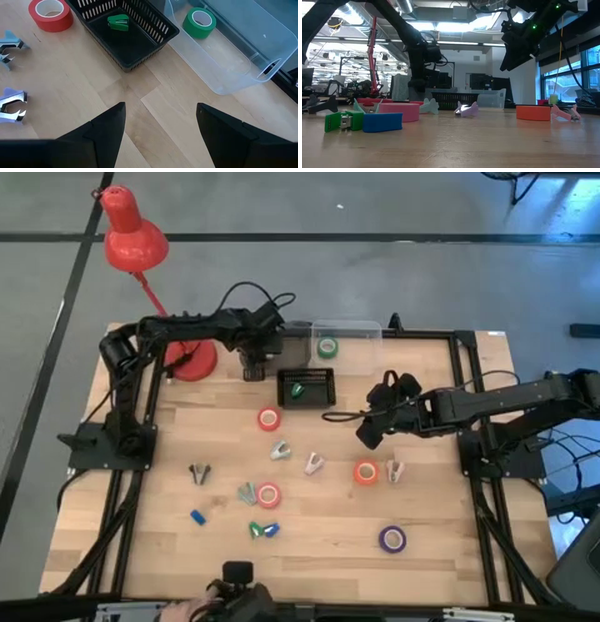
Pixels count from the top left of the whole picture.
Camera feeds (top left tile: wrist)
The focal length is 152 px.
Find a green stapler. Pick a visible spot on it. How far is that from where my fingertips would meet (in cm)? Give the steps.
Where the fingertips would meet: at (163, 109), depth ≈ 10.9 cm
Green stapler: at (118, 22), depth ≈ 27.7 cm
Forward = object depth - fingertip depth = 27.7 - 10.9 = 16.8 cm
Right of the fingertips ≈ -6.6 cm
Down from the fingertips ≈ -13.1 cm
Distance = √(forward² + right² + down²) = √(16.8² + (-6.6)² + (-13.1)²) = 22.3 cm
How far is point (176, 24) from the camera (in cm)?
24.7
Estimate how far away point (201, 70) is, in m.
0.263
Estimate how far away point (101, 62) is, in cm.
25.8
